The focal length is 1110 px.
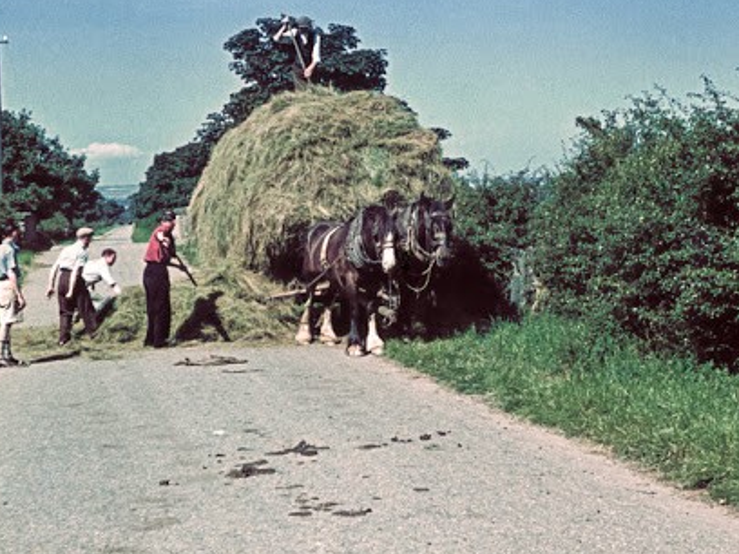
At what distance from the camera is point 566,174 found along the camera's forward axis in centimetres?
1392

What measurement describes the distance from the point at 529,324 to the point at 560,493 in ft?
22.3

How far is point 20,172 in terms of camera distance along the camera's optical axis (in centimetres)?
5410

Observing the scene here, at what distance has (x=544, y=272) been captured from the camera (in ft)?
44.7

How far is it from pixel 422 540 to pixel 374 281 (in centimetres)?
830

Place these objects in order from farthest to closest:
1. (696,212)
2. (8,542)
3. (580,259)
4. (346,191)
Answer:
(346,191), (580,259), (696,212), (8,542)

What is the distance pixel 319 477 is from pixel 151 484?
42.8 inches

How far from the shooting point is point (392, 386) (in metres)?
11.5

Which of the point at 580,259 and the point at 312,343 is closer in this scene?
the point at 580,259

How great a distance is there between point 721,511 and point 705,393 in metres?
2.33

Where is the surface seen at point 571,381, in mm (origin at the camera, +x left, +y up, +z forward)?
(-1810, -934, 9914)

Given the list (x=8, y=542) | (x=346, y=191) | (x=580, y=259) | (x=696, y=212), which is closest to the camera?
(x=8, y=542)

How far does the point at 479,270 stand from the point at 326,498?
30.1 feet

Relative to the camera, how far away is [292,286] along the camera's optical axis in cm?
1572

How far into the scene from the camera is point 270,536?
5.98 m

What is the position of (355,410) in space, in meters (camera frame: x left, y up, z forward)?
(0.12, -1.19, 10.04)

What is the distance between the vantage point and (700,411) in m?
7.92

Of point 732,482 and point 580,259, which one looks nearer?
point 732,482

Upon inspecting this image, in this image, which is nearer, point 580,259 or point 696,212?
point 696,212

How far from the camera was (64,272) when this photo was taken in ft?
50.8

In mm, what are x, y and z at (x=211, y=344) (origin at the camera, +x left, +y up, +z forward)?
(2140, -918, 15263)

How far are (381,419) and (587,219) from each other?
396cm

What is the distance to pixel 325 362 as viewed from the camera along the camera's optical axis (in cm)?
1342
